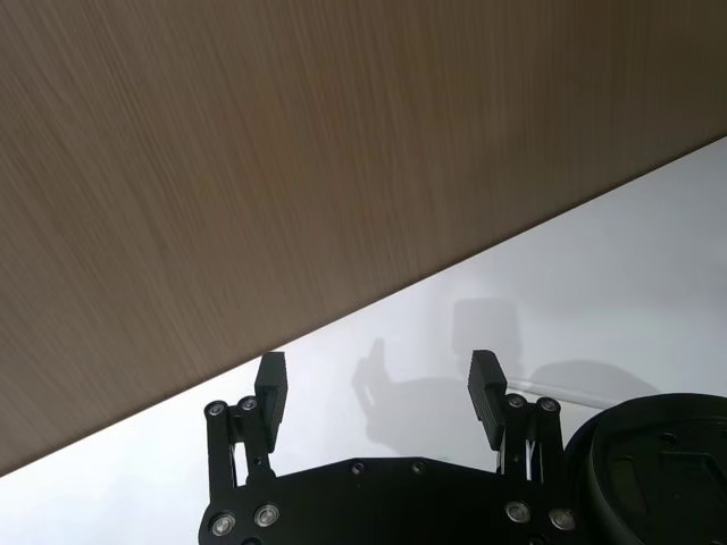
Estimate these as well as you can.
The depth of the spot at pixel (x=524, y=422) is 15.0 cm.
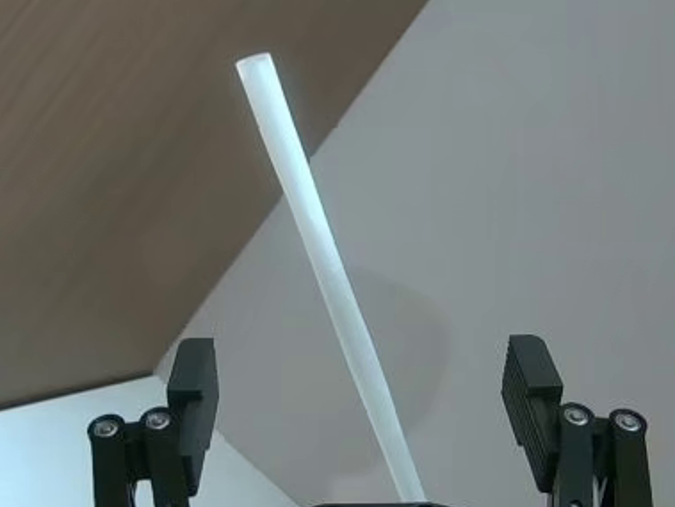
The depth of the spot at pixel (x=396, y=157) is 74.4 cm.
